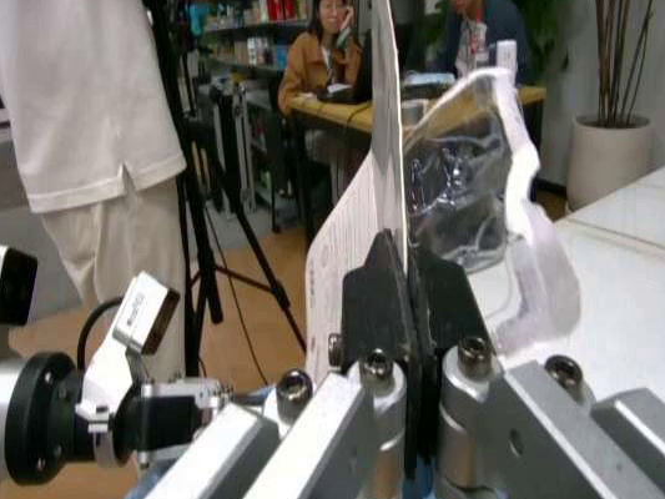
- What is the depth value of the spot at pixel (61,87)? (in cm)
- 76.4 cm
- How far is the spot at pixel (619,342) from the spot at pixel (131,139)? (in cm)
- 84.1 cm
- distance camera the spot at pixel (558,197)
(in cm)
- 271.1 cm
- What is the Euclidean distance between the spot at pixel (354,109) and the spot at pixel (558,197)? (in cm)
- 176.3 cm
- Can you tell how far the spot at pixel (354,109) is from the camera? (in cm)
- 174.5 cm
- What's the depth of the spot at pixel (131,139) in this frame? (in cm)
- 81.4 cm
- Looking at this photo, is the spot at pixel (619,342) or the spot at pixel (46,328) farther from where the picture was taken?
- The spot at pixel (46,328)
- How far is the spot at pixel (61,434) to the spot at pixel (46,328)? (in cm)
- 236.4 cm
